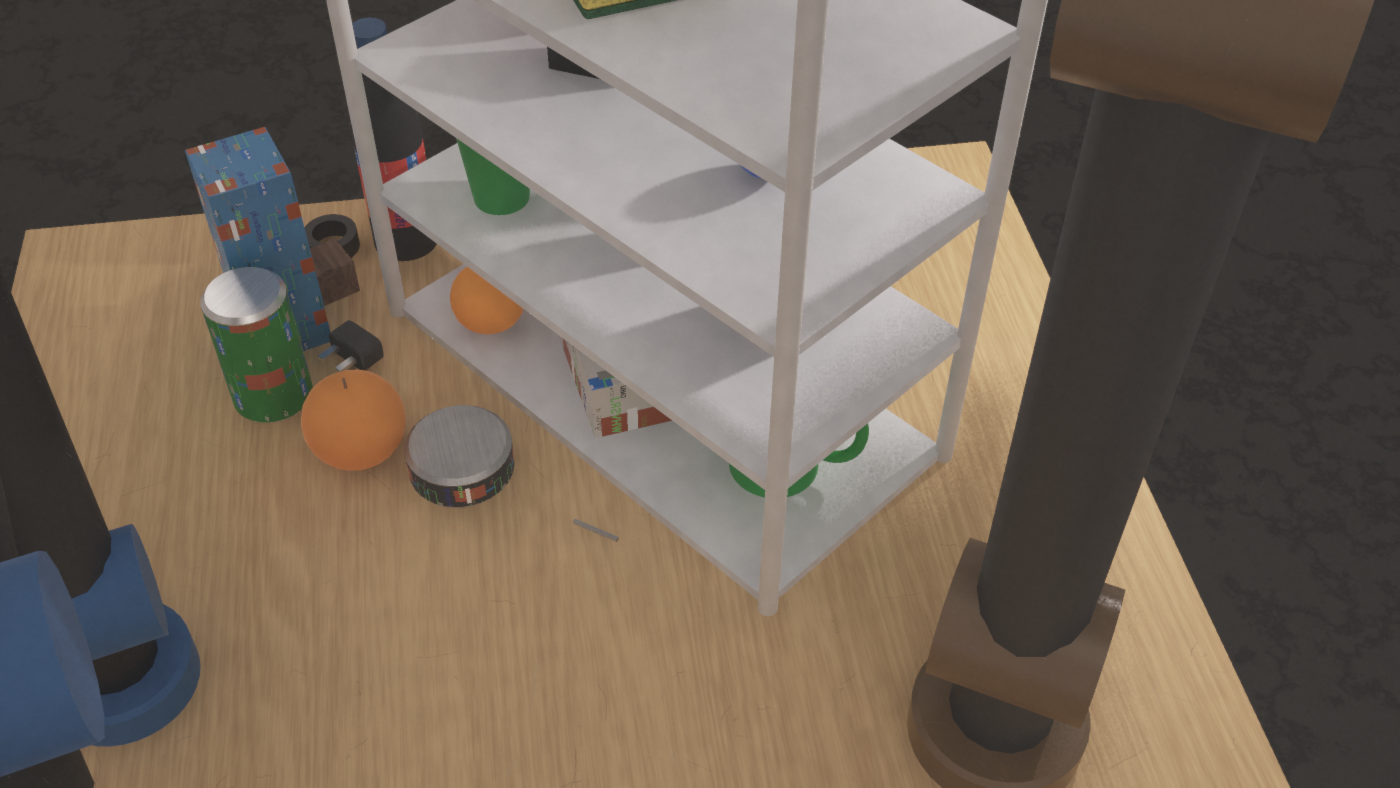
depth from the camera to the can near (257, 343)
About 1.14 m

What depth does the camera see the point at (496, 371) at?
About 1.24 m

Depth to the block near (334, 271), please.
About 1.29 m

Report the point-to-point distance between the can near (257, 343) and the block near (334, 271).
About 0.16 m

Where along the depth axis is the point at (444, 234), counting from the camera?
About 1.17 m

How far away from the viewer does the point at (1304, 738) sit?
About 2.03 m

